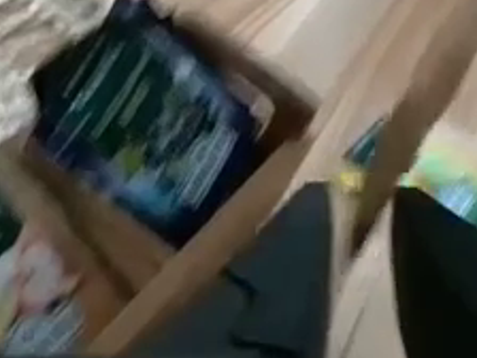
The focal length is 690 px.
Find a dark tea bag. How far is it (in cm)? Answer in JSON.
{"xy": [147, 128], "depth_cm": 24.6}
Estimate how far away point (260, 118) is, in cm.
28.2
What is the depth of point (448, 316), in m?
0.08
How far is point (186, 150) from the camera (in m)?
0.26
